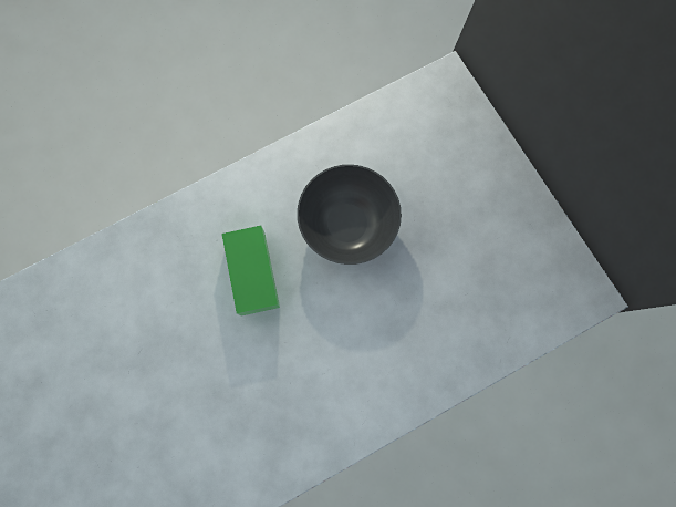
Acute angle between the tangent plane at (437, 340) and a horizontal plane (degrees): 0
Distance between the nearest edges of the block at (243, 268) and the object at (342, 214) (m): 0.057
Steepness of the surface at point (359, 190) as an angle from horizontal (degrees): 45
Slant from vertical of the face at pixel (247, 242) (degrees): 90
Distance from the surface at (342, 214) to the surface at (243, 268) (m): 0.188
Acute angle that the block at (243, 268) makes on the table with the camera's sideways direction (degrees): 77
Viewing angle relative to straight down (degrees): 13
